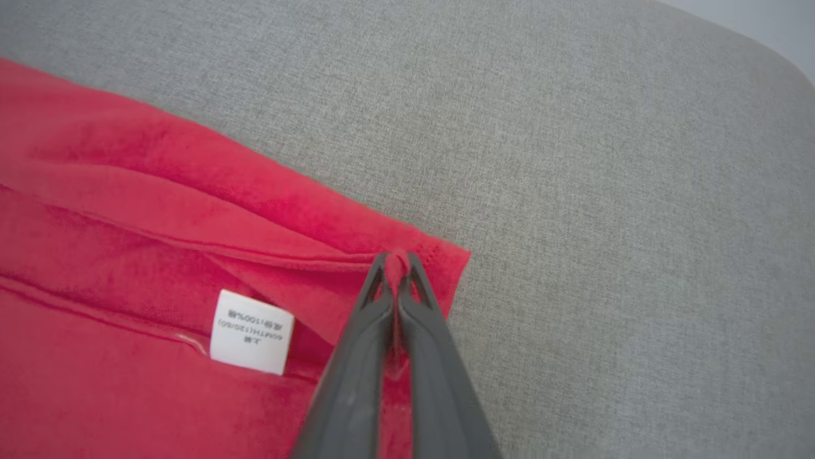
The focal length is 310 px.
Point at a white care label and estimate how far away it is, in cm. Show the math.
Location: (251, 331)
Endpoints: (212, 323), (290, 341)
Size in the image = sqrt((290 - 212)**2 + (341 - 323)**2) = 80 px
Physical size ~ 2.5 cm
Depth = focal length * physical size / size in the image = 310 * 2.5 / 80 = 9.7 cm
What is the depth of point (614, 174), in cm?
16.3
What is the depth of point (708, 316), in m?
0.144
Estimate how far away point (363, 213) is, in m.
0.127
